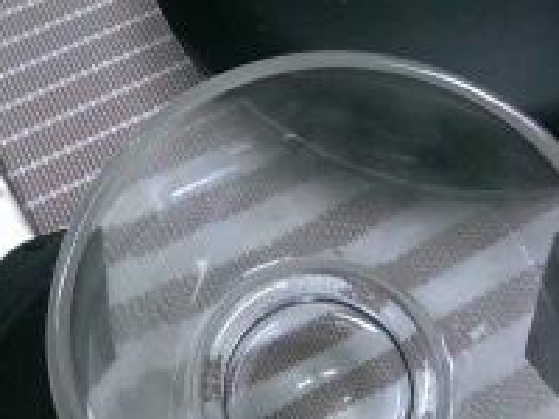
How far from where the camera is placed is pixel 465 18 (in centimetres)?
20.8

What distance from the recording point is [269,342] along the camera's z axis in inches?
5.68

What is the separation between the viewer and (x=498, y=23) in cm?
20.6

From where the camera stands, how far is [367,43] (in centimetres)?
20.4

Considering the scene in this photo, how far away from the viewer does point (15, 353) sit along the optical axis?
7.0 cm

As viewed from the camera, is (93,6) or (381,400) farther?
(93,6)

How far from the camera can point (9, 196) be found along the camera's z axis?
0.609 ft

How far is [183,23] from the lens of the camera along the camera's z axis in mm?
185

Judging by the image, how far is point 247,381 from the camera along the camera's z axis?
0.144m

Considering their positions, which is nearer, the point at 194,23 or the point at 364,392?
the point at 364,392

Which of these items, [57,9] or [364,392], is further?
[57,9]

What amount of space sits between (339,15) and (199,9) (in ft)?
0.156

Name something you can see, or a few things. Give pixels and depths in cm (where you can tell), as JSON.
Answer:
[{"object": "plate", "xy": [490, 6], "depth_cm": 20.9}, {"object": "glass", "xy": [334, 191]}]

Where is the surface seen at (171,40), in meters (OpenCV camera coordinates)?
(-0.037, -0.058, 0.212)

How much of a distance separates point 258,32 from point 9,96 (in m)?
0.086

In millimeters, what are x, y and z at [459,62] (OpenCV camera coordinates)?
(58, -47, 200)

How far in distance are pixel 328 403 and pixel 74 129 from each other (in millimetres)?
120
